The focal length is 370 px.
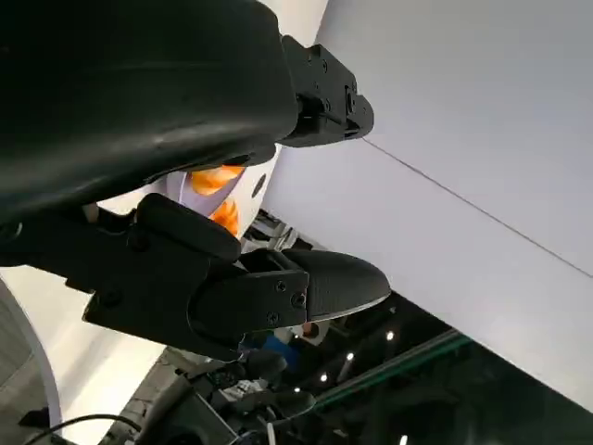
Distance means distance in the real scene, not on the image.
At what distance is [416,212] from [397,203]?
0.042 meters

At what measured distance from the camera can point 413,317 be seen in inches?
168.50

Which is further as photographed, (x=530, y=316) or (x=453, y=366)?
(x=453, y=366)

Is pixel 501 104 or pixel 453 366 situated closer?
pixel 501 104

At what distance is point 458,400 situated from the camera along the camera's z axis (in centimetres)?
376.7

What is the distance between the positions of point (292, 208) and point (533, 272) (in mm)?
530

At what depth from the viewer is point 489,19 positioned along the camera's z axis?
49.7cm

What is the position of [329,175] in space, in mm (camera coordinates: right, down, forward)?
(60, -104, 784)

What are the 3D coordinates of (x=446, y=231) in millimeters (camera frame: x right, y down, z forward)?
(296, 15, 747)

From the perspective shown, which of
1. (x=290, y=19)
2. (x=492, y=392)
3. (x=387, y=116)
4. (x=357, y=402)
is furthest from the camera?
(x=357, y=402)

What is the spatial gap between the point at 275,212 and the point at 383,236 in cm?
27.4

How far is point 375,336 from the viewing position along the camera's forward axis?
4.630m

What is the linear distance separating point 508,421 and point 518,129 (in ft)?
11.907

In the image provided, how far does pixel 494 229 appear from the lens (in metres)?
0.698

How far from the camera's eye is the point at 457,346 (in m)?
4.089

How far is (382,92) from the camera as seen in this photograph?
0.635m

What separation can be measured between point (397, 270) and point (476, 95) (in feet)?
1.444

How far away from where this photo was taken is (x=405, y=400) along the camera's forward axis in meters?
4.319

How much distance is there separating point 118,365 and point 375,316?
14.038 feet

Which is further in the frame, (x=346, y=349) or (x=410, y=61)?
(x=346, y=349)

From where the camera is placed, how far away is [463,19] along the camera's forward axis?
51.1 centimetres

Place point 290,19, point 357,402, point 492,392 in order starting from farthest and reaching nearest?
point 357,402 → point 492,392 → point 290,19

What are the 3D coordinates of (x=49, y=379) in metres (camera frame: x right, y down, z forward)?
(-0.220, 0.136, 0.314)
